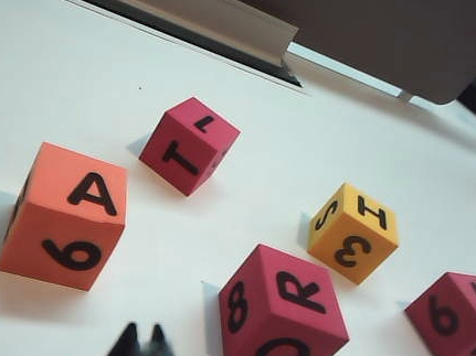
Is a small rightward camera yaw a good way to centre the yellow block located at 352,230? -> Yes
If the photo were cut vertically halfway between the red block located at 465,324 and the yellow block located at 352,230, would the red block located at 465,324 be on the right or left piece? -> Right
